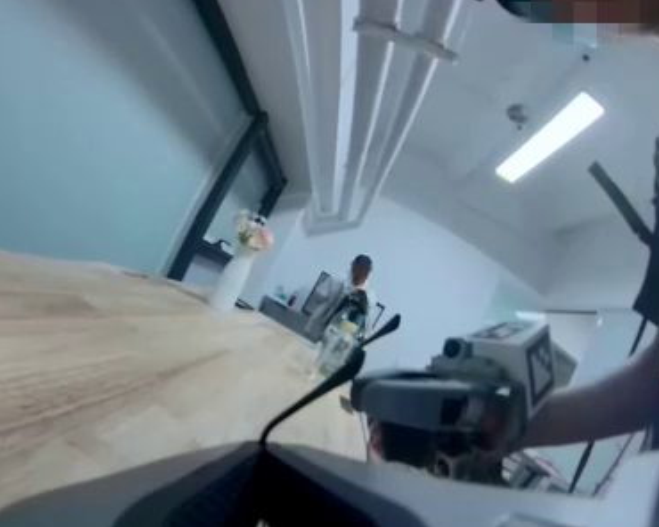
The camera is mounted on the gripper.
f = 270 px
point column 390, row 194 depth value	3.9 metres
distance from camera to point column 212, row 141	1.4 metres
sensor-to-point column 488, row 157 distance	3.3 metres
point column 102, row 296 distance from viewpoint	0.4 metres
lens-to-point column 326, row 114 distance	1.8 metres
